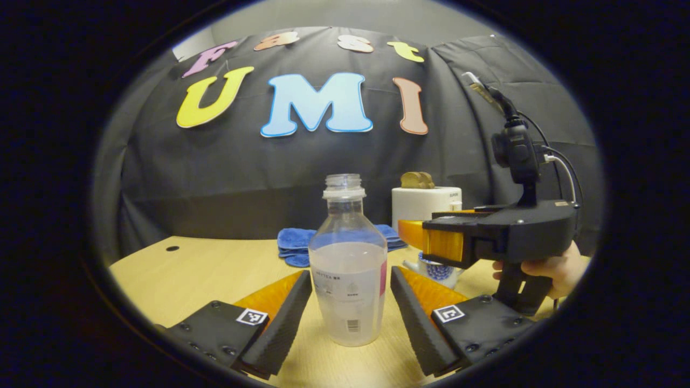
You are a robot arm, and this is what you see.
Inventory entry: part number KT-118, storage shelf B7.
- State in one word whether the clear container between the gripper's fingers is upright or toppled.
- Upright
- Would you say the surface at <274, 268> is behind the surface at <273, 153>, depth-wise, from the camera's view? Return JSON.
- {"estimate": false}
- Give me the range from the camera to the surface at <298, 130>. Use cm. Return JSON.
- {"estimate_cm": 49.5}
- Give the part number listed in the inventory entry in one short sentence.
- The part number is KT-118.
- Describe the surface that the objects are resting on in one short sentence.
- They are on a light wood-coloured tabletop.
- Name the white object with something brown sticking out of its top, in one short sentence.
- It is a white toaster.
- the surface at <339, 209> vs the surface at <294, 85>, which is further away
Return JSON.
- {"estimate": "surface at <294, 85>"}
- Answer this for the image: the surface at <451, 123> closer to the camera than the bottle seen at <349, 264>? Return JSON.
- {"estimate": false}
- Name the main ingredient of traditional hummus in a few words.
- Chickpeas
